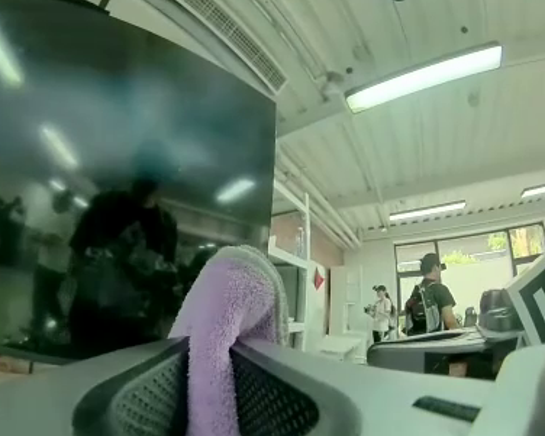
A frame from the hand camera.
I'd like to know which is nearer the camera: the point at 203,344 or the point at 300,123. Answer in a sentence.
Between the point at 203,344 and the point at 300,123, the one that comes first in depth is the point at 203,344.
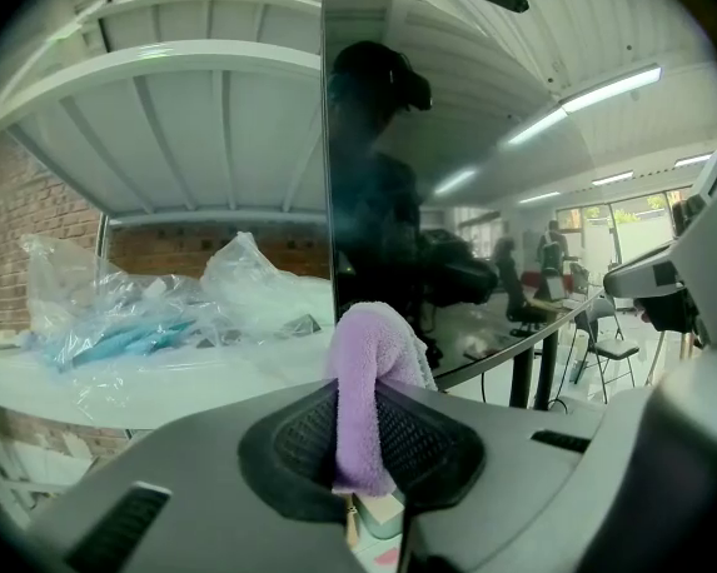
I'd like to know which is nearer the camera: the purple cloth at 366,384 or the point at 342,233. Answer in a sentence.
Between the purple cloth at 366,384 and the point at 342,233, the one that comes first in depth is the purple cloth at 366,384.
